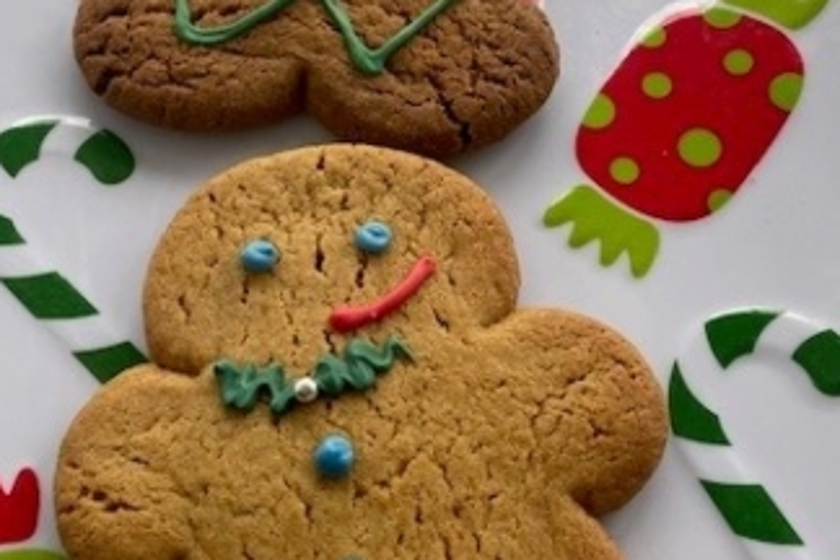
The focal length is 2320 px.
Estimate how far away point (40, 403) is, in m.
0.341
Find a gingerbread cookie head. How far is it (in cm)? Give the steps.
Pixel: (325, 260)
Endpoints: (146, 286), (509, 237)
Size in pixels = sqrt((509 - 146)^2 + (286 - 237)^2) = 366 px
True size: about 5.3 cm
Distance from the camera = focal length * true size / size in pixels = 2320 * 5.3 / 366 = 33.6 cm
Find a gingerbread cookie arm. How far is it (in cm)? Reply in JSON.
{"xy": [125, 488], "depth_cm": 32.3}
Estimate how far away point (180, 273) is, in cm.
34.0
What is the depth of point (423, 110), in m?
0.351
